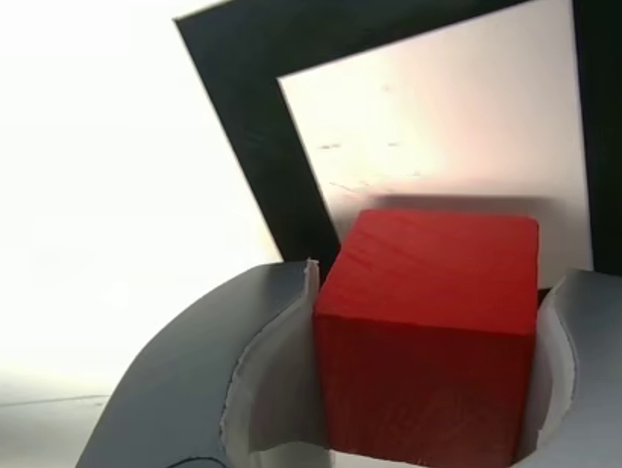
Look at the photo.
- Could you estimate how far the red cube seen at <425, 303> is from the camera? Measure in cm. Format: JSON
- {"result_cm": 10.6}
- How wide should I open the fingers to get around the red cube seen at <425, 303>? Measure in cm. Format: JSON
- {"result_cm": 3.8}
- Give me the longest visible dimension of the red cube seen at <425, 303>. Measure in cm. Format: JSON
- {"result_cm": 5.3}
